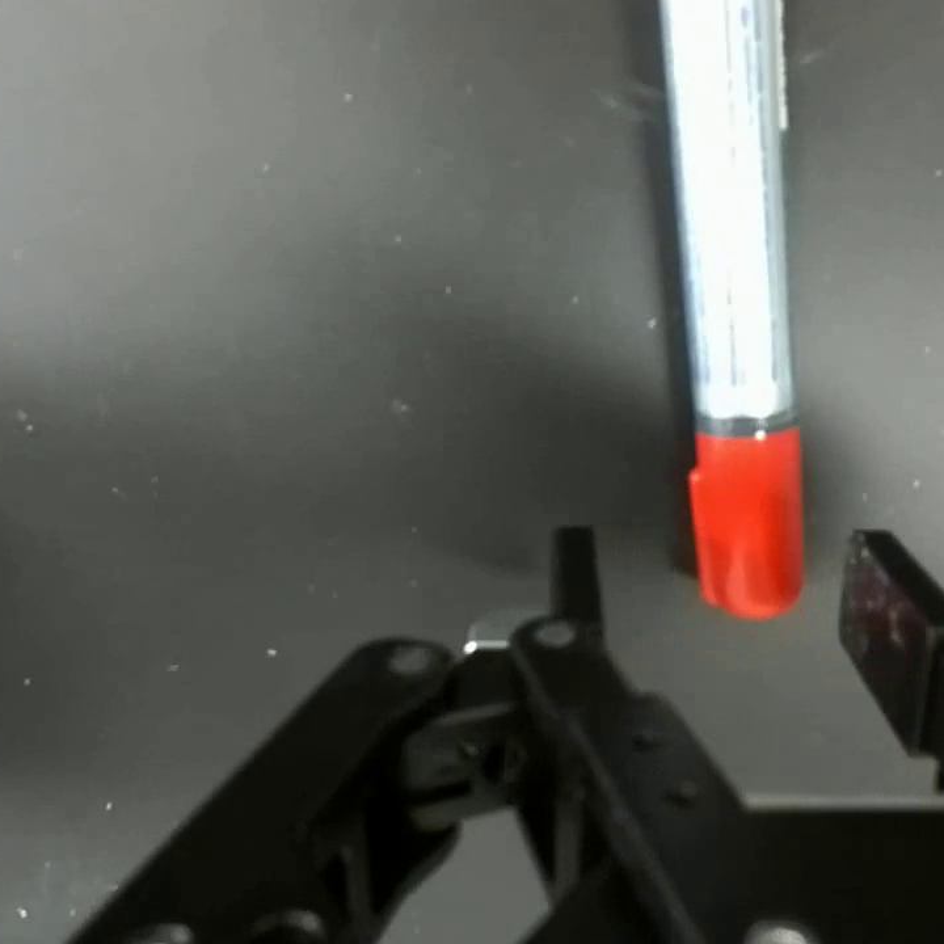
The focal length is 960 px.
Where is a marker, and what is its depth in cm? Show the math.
Pixel: (725, 67)
Opposite edges: (687, 310), (787, 305)
Size in the image = sqrt((787 - 687)**2 + (310 - 305)**2) = 100 px
Physical size ~ 1.6 cm
Distance = focal length * physical size / size in the image = 960 * 1.6 / 100 = 15.4 cm
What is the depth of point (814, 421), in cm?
18.2
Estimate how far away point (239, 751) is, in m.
0.199
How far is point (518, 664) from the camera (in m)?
0.120
